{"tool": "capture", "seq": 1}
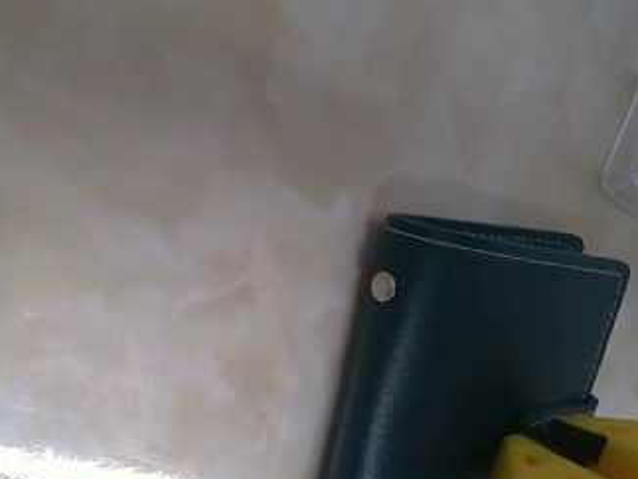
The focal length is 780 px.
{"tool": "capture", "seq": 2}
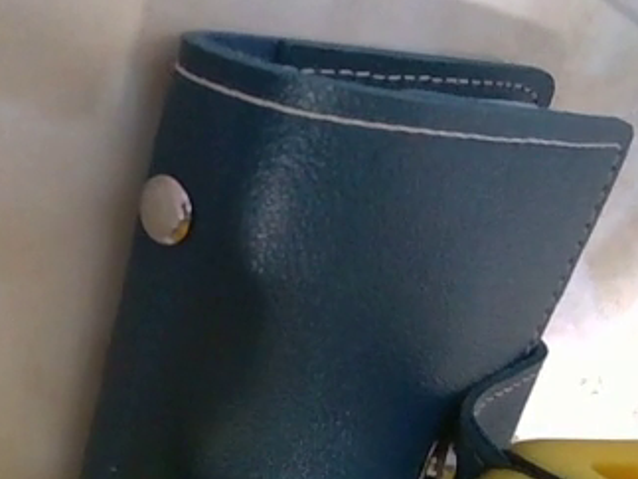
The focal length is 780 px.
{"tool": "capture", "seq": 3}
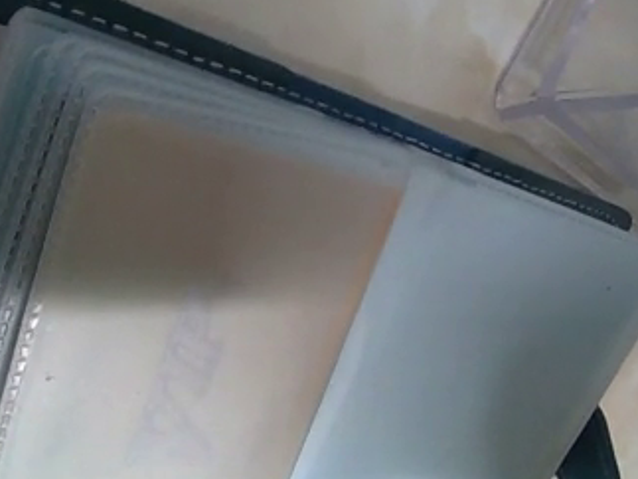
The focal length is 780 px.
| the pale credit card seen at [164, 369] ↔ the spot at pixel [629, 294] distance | 0.097 m. |
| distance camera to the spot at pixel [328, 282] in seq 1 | 0.185 m. |
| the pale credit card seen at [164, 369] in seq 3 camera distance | 0.109 m. |
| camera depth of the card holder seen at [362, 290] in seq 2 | 0.085 m. |
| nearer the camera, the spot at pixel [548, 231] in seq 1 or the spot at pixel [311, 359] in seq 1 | The spot at pixel [311, 359] in seq 1. |
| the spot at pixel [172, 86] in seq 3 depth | 0.095 m. |
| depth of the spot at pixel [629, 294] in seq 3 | 0.162 m. |
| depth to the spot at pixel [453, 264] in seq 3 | 0.138 m. |
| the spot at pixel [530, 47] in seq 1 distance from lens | 0.205 m. |
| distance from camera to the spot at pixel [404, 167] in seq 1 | 0.190 m. |
